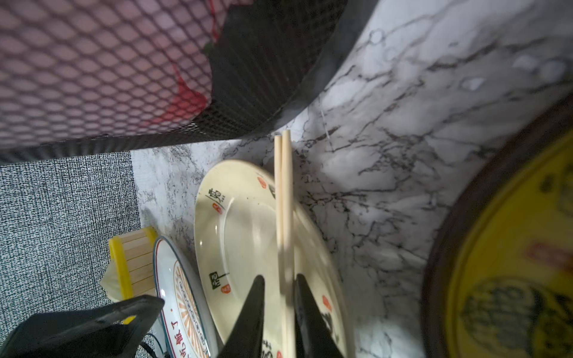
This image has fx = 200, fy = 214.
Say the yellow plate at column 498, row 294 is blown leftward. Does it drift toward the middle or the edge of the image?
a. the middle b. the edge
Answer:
a.
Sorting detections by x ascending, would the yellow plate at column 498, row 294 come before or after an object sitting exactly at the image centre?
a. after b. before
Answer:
a.
